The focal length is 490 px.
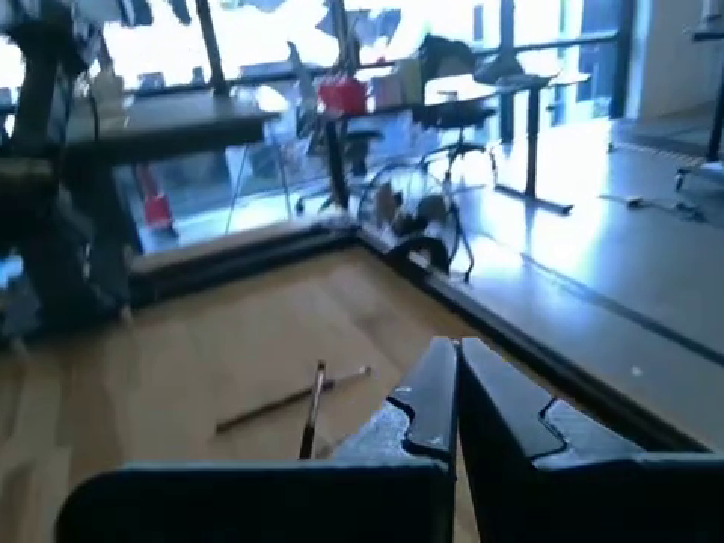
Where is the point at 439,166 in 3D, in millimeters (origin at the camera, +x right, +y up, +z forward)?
(611, 813, 3769)

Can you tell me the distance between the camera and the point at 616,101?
4.652 meters

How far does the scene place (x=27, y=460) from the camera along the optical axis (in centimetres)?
41.6

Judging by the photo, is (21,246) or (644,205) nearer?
(21,246)

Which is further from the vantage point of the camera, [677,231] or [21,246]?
[677,231]

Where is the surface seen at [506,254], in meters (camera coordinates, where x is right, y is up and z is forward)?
(0.815, 0.097, 2.696)

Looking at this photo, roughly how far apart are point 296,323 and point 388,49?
137.21 inches

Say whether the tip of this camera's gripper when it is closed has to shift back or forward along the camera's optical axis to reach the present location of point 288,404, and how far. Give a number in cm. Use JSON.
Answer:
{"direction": "forward", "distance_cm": 32.7}

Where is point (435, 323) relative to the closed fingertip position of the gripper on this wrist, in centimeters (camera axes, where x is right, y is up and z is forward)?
(5.7, -3.7, 41.3)

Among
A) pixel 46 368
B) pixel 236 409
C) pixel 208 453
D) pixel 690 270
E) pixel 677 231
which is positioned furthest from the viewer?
pixel 677 231

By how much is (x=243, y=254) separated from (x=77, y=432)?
0.328 meters

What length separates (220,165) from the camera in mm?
3574

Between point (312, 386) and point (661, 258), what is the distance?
255.5 cm

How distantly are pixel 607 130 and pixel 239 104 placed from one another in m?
4.560

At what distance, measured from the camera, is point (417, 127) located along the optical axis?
3.598 m

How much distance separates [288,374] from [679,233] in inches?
115.29

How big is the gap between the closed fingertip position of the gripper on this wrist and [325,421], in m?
0.325

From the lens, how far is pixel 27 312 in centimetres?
60.1

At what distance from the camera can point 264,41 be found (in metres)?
3.270

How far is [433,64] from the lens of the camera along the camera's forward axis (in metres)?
3.235

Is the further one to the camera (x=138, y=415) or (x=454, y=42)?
(x=454, y=42)

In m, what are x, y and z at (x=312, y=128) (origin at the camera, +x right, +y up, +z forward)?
(-0.276, 0.832, 2.909)

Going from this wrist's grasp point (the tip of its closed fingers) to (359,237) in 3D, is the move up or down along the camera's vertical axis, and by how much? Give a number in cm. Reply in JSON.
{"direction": "up", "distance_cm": 6.8}

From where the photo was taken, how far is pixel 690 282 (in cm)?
217.9

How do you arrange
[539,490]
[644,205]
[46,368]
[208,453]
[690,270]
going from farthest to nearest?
[644,205], [690,270], [46,368], [208,453], [539,490]

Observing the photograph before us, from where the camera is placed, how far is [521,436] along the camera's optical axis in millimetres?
62

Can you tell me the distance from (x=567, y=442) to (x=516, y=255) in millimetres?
2734
